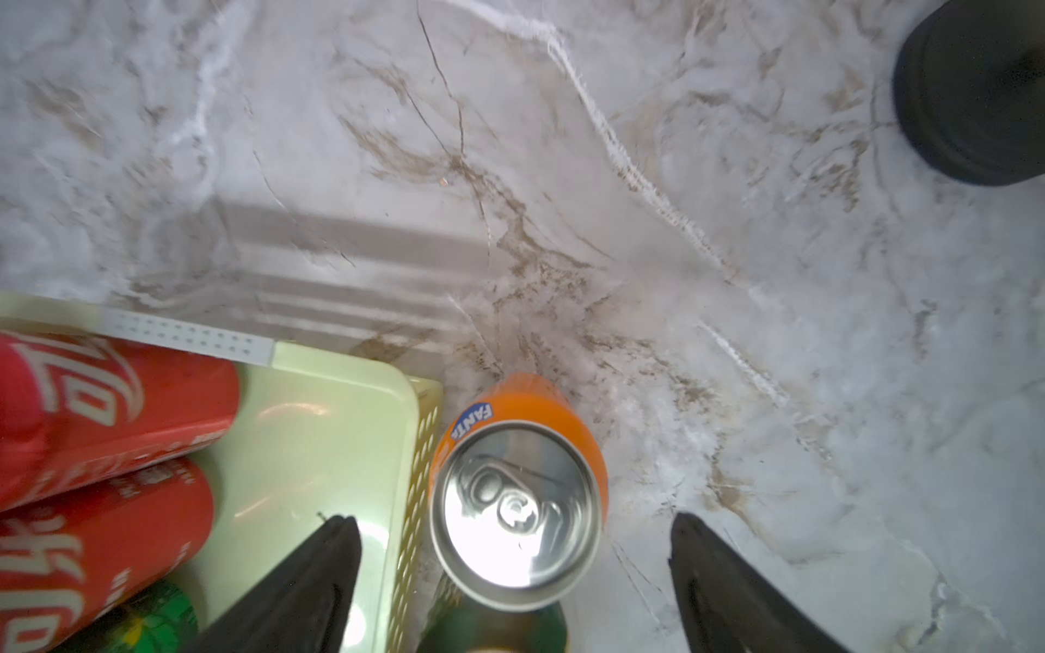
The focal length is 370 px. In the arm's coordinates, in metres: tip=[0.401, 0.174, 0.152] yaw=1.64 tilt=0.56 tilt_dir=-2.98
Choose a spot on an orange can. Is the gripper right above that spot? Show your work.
Orange can: pixel (517, 477)
Spot straight below the gripper: (521, 500)
Error right in the picture ≈ -0.002 m
Error up in the picture ≈ 0.007 m
Picture right, in the arm's axes = (cos(yaw), sin(yaw)) = (cos(1.64), sin(1.64)) = (-0.069, 0.998)
Picture up, in the arm's axes = (-sin(yaw), cos(yaw)) = (-0.998, -0.069)
Move = error right × picture right + error up × picture up = -0.002 × (-0.069, 0.998) + 0.007 × (-0.998, -0.069) = (-0.007, -0.002) m
Target = tip + move = (0.401, 0.174) + (-0.007, -0.002) = (0.394, 0.172) m
Length of the move = √((-0.007)² + (-0.002)²) = 0.007 m
Lined up (within 0.02 m)? 0.007 < 0.02, so yes
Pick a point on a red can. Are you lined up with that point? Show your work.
Red can: pixel (106, 406)
Spot straight below the gripper: (521, 500)
Error right in the picture ≈ -0.173 m
Error up in the picture ≈ 0.023 m
Picture right, in the arm's axes = (cos(yaw), sin(yaw)) = (cos(1.64), sin(1.64)) = (-0.069, 0.998)
Picture up, in the arm's axes = (-sin(yaw), cos(yaw)) = (-0.998, -0.069)
Move = error right × picture right + error up × picture up = -0.173 × (-0.069, 0.998) + 0.023 × (-0.998, -0.069) = (-0.011, -0.174) m
Target = tip + move = (0.401, 0.174) + (-0.011, -0.174) = (0.390, 0.000) m
Length of the move = √((-0.011)² + (-0.174)²) = 0.174 m
Lined up (within 0.02 m)? 0.174 ≥ 0.02, so no
